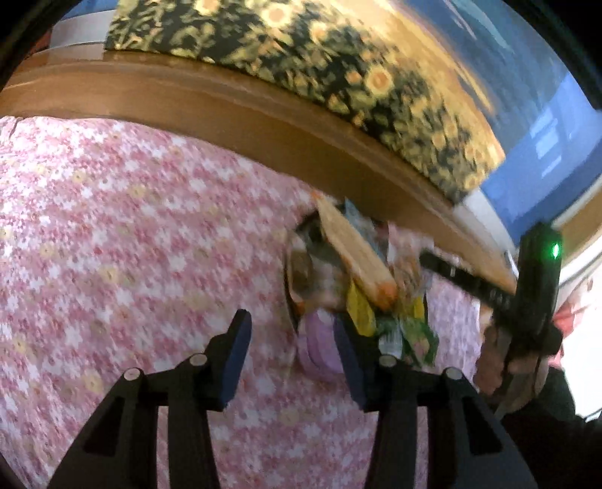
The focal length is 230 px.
Would you say the lilac packet at (320, 346) or the point at (278, 93) is farther from the camera?
the point at (278, 93)
Would you say the bedspread at (132, 245) or the point at (188, 153) is farther from the camera?
the point at (188, 153)
Would you say the point at (327, 237) or the point at (206, 245) is farther from the camera?
the point at (327, 237)
Would you say the point at (346, 82) or the point at (459, 336) is farther from the camera?
the point at (459, 336)
So how far away from us is the point at (392, 128) in this picture? I need it in inches.
roughly 7.8 inches
What is the Euclidean distance between the bedspread at (132, 245) and the lilac packet at (320, 346)? I need it in inches.
roughly 5.4 inches
